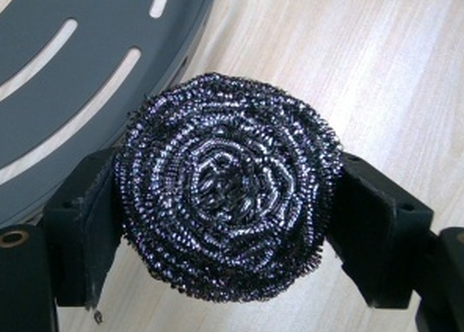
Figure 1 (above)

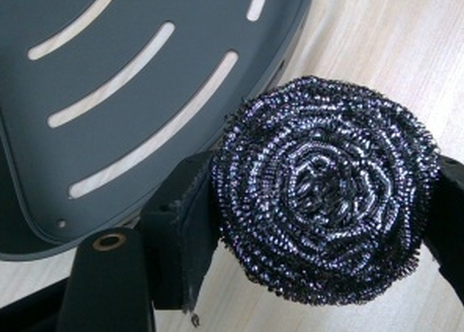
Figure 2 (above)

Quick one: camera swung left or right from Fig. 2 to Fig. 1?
right
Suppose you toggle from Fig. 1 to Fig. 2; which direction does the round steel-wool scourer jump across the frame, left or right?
right
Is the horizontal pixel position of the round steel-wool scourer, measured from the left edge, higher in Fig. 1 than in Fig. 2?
no
